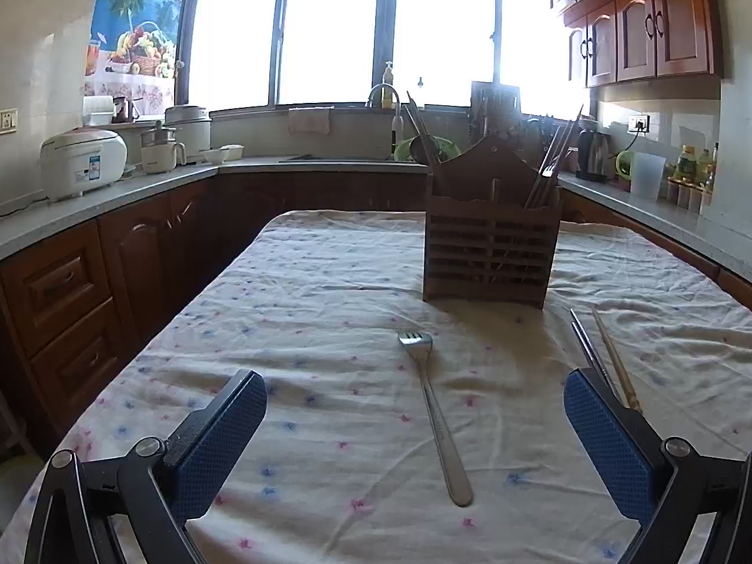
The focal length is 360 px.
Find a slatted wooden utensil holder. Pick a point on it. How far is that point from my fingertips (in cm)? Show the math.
Where the fingertips would meet: pixel (410, 361), depth ≈ 13.1 cm
Slatted wooden utensil holder: pixel (489, 248), depth ≈ 37.6 cm
Forward = object depth - fingertip depth = 37.6 - 13.1 = 24.5 cm
Right of the fingertips ≈ 8.3 cm
Down from the fingertips ≈ -5.4 cm
Total distance = √(forward² + right² + down²) = √(24.5² + 8.3² + (-5.4)²) = 26.4 cm
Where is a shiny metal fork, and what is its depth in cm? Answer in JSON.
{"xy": [417, 343], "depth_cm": 29.5}
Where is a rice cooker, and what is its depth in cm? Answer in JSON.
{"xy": [189, 120], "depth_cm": 142.4}
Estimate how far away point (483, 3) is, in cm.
171.8
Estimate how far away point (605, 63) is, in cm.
129.8
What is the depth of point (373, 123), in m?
1.786
